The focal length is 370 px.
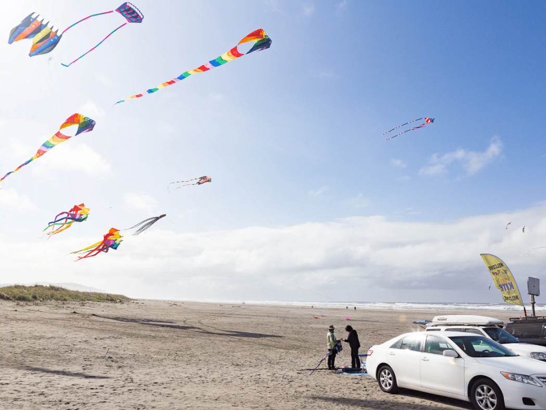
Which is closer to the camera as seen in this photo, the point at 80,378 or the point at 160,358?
the point at 80,378

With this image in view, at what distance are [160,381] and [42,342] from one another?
343 inches

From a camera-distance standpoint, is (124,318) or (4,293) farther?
(4,293)

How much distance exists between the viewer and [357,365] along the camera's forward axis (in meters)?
13.1

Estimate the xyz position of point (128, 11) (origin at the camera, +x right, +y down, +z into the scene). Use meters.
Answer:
(-5.34, -7.12, 13.63)

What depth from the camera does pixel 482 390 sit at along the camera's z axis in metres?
7.87

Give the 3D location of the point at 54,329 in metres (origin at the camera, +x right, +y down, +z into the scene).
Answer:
(-11.86, 6.72, 19.99)

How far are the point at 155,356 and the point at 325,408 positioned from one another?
29.7ft

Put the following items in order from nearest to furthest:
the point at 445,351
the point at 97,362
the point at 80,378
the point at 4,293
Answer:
the point at 445,351 < the point at 80,378 < the point at 97,362 < the point at 4,293

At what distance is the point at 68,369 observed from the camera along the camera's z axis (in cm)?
1163

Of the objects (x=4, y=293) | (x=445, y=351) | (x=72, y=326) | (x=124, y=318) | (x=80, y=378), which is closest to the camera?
(x=445, y=351)

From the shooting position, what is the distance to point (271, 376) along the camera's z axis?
1180 centimetres

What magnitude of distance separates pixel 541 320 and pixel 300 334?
14.4m

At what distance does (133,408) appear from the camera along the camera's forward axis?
25.7 ft

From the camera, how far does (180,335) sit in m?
21.2

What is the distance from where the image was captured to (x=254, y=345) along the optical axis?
18844mm

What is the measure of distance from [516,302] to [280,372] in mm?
11818

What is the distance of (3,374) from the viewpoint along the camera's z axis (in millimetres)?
10248

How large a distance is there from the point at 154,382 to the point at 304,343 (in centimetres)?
1165

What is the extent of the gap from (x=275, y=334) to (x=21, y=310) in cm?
1972

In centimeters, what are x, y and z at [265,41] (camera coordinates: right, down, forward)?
(-25, -539, 1234)

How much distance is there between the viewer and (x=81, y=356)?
1388 centimetres

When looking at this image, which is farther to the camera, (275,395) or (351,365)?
(351,365)
